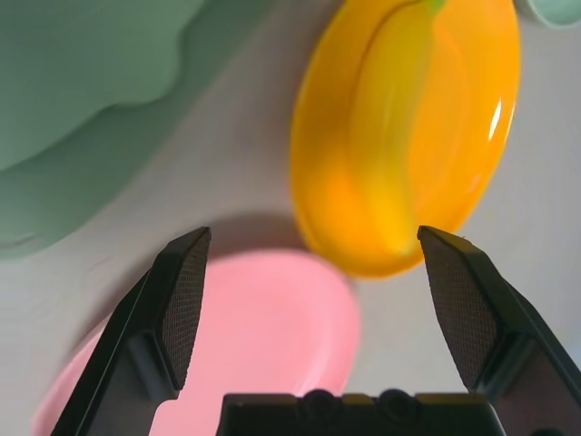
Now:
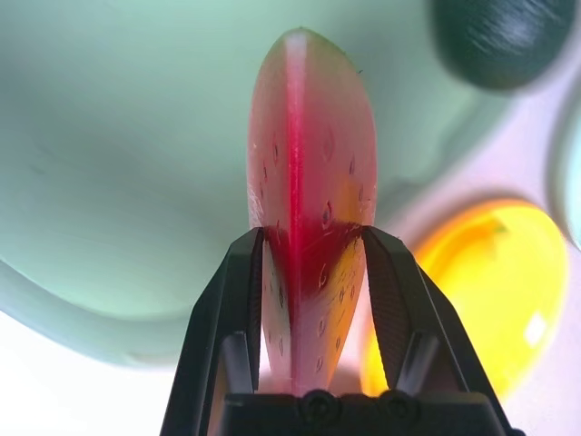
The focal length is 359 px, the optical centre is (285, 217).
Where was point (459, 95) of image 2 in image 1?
out of view
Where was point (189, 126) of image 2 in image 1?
out of view
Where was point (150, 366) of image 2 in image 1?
[23, 269]
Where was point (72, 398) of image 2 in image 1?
out of view
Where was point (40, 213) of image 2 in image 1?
out of view
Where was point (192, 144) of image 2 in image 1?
out of view
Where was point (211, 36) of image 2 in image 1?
out of view
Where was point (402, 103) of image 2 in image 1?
out of view
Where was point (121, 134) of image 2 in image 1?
out of view
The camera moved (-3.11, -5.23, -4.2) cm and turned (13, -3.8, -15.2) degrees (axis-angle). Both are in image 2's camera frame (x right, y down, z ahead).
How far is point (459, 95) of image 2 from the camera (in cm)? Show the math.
Match in image 1: out of view, so can't triangulate
Depth ~ 20.4 cm
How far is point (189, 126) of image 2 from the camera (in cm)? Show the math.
Match in image 1: out of view, so can't triangulate
Depth ~ 16.0 cm
